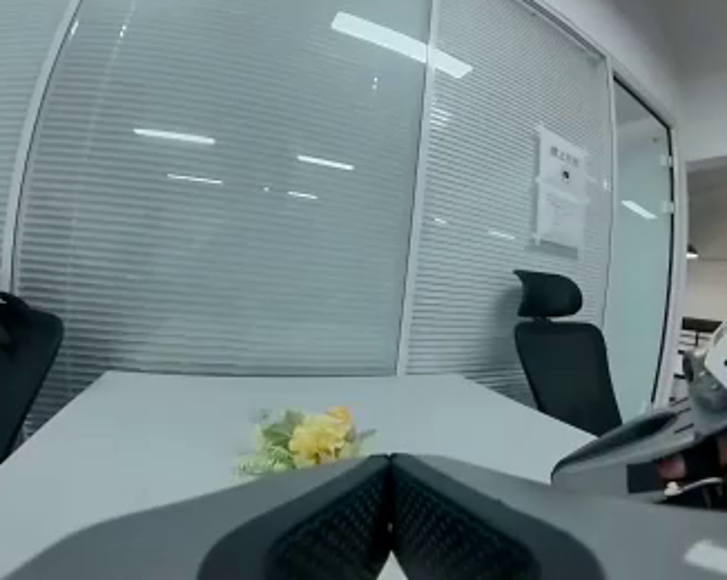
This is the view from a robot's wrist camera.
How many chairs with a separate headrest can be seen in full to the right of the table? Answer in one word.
One
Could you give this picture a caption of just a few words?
Yellow flowers on an office table
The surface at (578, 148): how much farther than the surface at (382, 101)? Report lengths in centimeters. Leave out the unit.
31.9
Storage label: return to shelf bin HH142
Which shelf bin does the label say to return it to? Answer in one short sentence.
The label says to return it to shelf bin HH142.
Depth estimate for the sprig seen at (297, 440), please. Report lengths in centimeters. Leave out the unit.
39.6
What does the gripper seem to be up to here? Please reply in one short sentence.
It seems to be approaching a small bunch of artificial-looking flowers, perhaps to pick it up.
